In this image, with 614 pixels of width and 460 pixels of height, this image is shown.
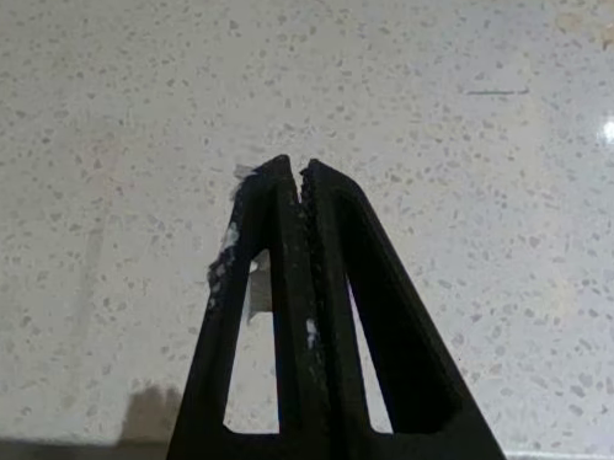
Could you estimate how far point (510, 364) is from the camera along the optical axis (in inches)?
10.94

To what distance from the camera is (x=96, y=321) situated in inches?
10.71

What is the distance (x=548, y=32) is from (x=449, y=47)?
0.045m

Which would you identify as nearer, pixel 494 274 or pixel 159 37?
pixel 494 274

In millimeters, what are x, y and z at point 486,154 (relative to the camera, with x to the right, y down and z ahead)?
(70, -30, 323)

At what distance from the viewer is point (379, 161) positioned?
31.7 centimetres

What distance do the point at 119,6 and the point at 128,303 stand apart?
0.478 feet

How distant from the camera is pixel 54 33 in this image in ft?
1.109

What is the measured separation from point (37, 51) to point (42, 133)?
0.147 feet

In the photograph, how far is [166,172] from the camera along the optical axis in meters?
0.306

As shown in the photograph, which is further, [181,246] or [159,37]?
[159,37]

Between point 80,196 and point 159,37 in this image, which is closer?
point 80,196

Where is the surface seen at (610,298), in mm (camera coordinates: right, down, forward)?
(106, 24, 294)

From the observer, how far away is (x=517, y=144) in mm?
327

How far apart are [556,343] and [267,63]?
0.521ft

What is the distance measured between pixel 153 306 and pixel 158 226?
33 mm

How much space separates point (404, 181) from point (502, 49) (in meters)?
0.084

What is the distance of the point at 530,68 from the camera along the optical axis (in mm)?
348

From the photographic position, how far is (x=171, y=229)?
29.3 centimetres

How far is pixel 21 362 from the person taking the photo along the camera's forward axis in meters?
0.263

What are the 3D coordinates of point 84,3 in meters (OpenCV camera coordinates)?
(-0.099, -0.101, 0.349)
